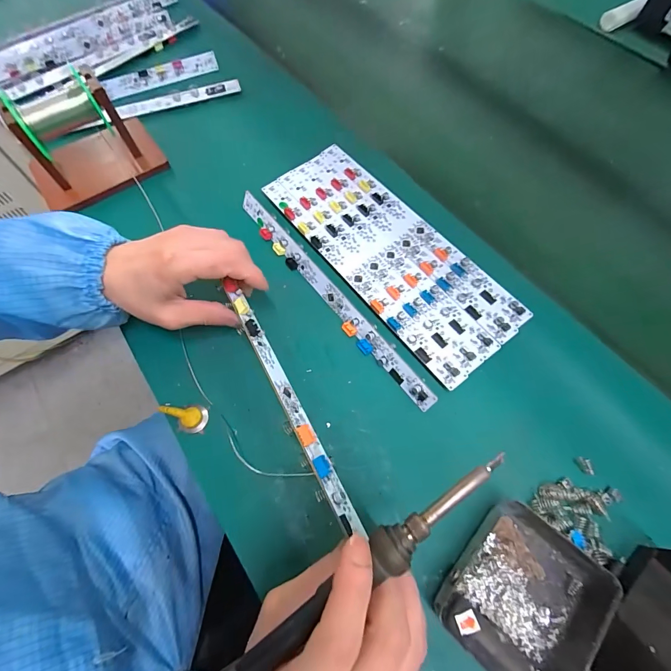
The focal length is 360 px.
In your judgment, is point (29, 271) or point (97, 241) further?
point (97, 241)

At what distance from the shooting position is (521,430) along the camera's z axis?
0.292 m

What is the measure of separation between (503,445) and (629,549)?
10.3 centimetres

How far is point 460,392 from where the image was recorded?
30.5cm

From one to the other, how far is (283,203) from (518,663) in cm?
41.0

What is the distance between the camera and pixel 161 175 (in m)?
0.422

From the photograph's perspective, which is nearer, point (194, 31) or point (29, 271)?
point (29, 271)

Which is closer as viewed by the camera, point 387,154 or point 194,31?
point 387,154

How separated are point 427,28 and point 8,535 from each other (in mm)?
775

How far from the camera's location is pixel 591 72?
500 millimetres

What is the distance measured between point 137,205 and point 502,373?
430mm

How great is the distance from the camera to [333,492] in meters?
0.225

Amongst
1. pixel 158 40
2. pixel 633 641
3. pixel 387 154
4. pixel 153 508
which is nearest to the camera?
pixel 633 641

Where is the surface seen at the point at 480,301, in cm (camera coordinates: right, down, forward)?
(13.2, -3.2, 32.9)

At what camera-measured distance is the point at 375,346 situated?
31.5cm

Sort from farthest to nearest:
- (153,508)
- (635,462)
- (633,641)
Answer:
1. (153,508)
2. (635,462)
3. (633,641)

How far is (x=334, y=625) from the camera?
6.26 inches

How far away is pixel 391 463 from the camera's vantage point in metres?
0.281

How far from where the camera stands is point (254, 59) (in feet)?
1.663

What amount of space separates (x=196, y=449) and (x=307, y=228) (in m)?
0.235

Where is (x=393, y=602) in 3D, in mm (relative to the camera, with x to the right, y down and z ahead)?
(29, 134, 179)

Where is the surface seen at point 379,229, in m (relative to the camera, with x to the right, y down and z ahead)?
(0.045, -0.110, 0.369)

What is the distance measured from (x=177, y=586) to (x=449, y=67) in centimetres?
73.1
